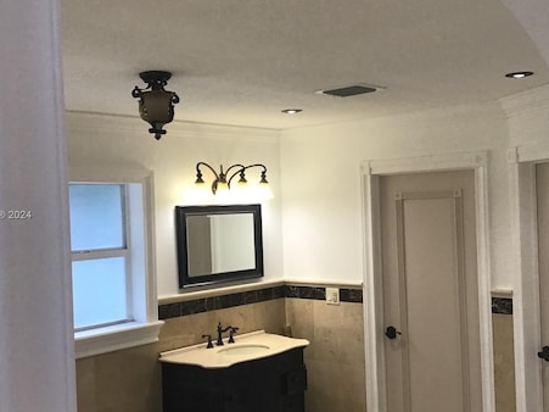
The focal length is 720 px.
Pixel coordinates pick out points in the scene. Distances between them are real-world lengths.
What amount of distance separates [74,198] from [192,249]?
85 centimetres

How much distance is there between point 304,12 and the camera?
6.83 ft

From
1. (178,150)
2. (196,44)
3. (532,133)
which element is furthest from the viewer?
(178,150)

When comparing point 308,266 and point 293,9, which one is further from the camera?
point 308,266

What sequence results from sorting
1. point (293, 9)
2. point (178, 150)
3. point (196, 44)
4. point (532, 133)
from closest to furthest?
point (293, 9), point (196, 44), point (532, 133), point (178, 150)

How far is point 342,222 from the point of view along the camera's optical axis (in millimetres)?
4794

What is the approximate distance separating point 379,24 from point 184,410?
2711mm

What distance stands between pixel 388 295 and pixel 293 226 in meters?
0.87

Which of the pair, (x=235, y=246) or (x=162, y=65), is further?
(x=235, y=246)

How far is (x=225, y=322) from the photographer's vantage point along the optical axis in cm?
466

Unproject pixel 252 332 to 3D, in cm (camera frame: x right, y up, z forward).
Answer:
(-15, -85, 486)

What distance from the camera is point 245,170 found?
484 centimetres

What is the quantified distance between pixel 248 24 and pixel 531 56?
124cm

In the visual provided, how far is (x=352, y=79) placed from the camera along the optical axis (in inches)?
125

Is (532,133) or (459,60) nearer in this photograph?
(459,60)

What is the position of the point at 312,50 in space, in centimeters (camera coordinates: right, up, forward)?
(13, 55, 257)

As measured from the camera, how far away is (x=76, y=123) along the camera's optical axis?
3862mm

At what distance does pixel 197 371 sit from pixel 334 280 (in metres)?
1.23

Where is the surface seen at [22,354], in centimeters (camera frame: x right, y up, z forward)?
(-22, -13, 63)

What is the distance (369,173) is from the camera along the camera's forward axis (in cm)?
462

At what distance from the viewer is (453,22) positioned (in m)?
2.25

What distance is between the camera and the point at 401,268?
4599mm

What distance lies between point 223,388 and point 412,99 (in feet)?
6.19
